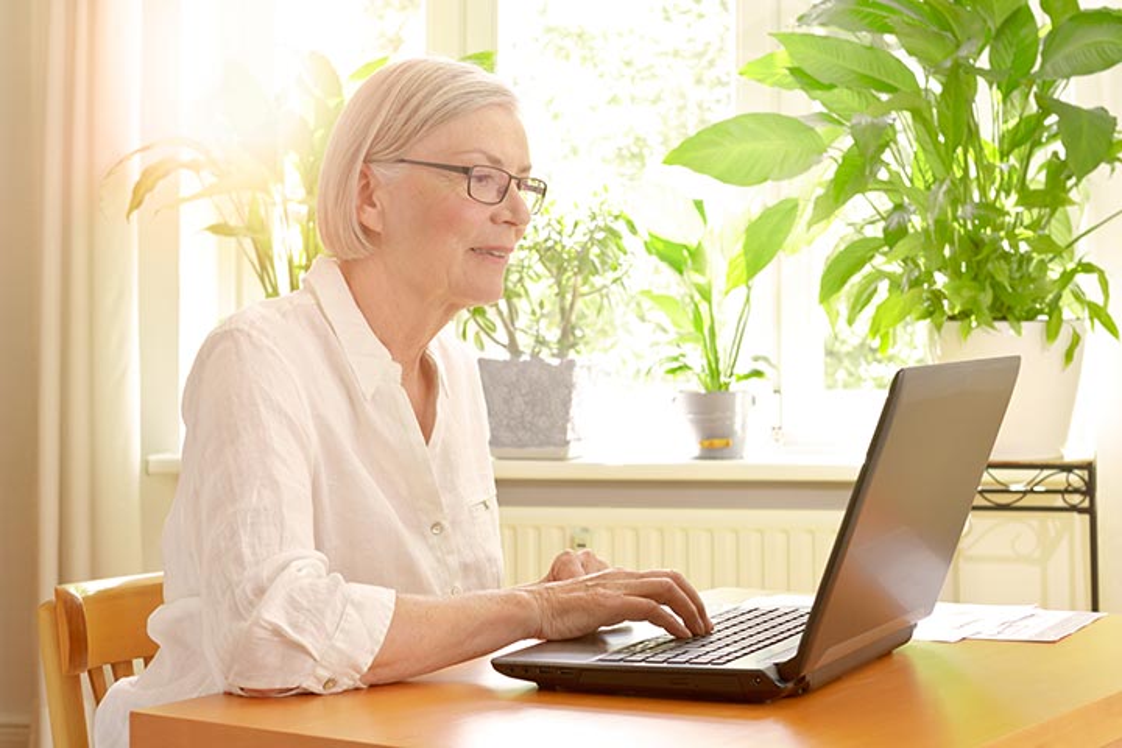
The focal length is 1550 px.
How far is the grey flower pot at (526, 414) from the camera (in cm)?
335.7
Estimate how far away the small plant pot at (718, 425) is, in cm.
333.0
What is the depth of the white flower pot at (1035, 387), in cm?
275.4
